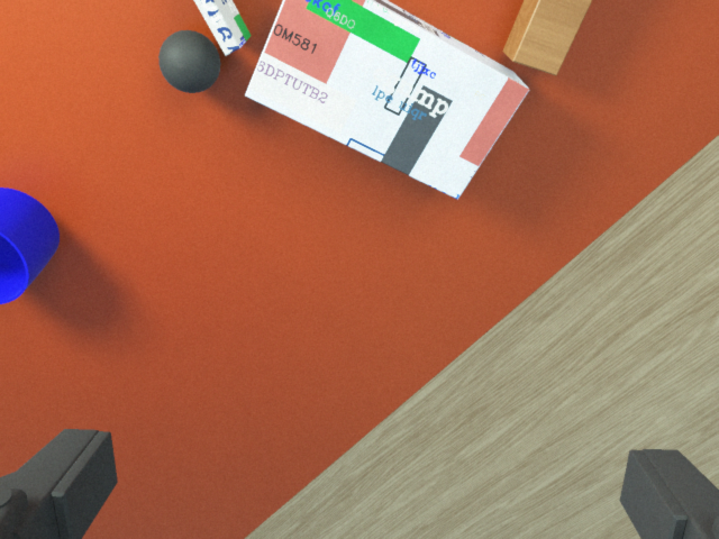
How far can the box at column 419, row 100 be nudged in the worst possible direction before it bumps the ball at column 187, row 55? 2 centimetres
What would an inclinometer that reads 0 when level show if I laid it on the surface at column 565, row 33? 0 degrees
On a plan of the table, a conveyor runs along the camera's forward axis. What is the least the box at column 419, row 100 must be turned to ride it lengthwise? 64 degrees
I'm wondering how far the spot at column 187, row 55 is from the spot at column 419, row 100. 15 centimetres
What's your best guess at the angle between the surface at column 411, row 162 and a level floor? 0 degrees
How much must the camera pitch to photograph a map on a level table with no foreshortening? 32 degrees
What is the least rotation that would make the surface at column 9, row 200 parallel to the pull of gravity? 3 degrees
